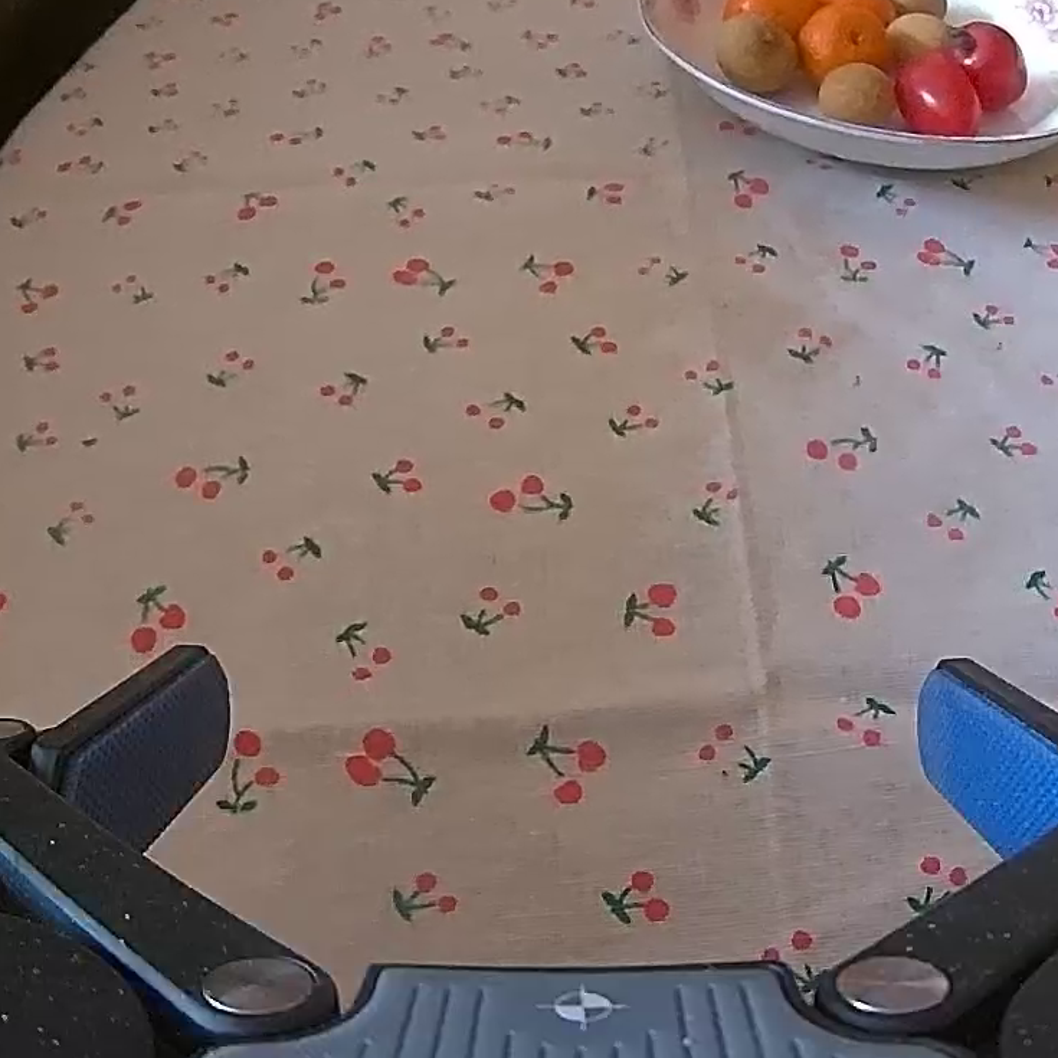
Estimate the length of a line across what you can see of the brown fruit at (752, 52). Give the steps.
Real size ~ 3.1 cm
Edge pixels: (719, 28), (791, 81)
Apparent size = sqrt((791 - 719)**2 + (81 - 28)**2) = 89 px
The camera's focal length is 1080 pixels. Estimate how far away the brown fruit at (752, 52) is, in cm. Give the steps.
Distance = focal length * real size / apparent size = 1080 * 3.1 / 89 = 37.6 cm
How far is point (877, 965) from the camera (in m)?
0.063
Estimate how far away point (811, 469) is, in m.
0.264
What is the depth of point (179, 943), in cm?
6.4
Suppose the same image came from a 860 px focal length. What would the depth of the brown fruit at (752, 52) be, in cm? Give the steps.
Distance = focal length * real size / apparent size = 860 * 3.1 / 89 = 30.0 cm
